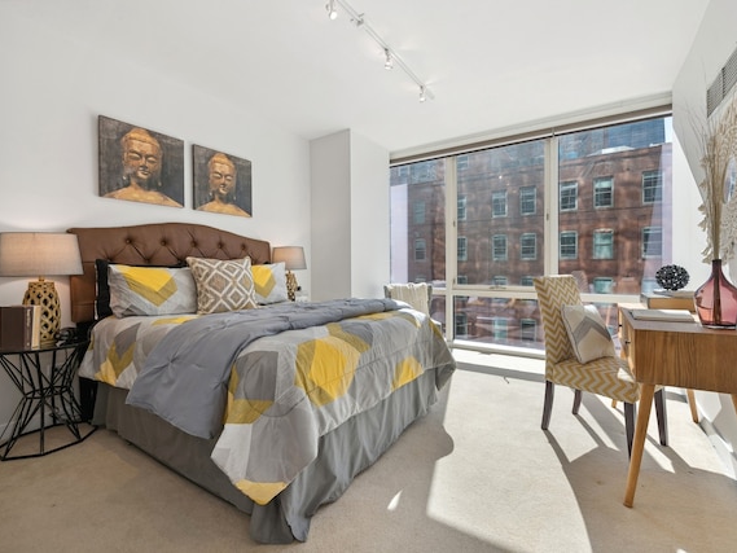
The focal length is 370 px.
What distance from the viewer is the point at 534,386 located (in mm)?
2964

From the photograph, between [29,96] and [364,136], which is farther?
[364,136]

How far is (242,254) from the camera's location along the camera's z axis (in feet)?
11.3

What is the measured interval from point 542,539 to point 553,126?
11.6ft

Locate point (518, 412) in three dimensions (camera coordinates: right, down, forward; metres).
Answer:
(1.03, 0.93, 2.46)

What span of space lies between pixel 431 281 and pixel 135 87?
3.41m

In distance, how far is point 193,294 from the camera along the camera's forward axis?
102 inches

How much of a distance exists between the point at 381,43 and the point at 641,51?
5.94ft

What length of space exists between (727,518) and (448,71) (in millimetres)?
2997

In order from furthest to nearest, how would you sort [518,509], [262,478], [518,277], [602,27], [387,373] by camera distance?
[518,277] → [602,27] → [387,373] → [518,509] → [262,478]

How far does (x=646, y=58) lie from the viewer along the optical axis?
254cm

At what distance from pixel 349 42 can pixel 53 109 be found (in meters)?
1.92

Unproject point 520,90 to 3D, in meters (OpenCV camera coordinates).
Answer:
(1.28, -1.57, 3.02)

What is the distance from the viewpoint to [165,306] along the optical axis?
239 cm

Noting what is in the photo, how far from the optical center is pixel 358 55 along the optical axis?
102 inches

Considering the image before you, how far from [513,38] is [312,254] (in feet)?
9.13

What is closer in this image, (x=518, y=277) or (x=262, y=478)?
(x=262, y=478)

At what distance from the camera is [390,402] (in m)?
2.00

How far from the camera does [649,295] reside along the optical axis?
2.26 m

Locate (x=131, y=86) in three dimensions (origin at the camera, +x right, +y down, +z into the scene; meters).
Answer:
(-1.73, -1.39, 2.76)

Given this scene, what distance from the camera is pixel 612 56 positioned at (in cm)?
252

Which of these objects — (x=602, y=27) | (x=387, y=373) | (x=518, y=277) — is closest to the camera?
(x=387, y=373)

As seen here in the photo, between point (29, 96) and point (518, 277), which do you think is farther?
point (518, 277)
